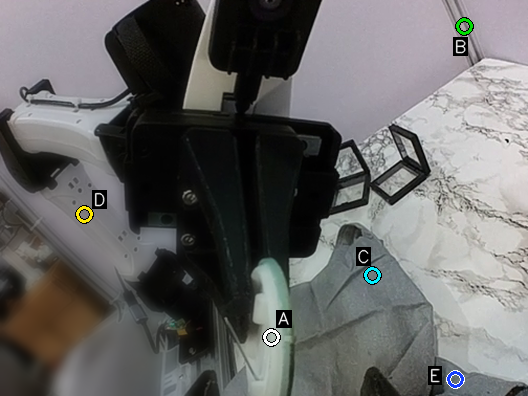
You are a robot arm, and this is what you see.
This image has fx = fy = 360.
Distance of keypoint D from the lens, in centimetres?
44.9
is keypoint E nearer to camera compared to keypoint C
yes
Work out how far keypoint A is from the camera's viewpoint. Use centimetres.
7.6
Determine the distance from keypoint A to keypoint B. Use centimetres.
81.8
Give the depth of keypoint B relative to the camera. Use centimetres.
63.6
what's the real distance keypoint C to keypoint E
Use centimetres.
13.0
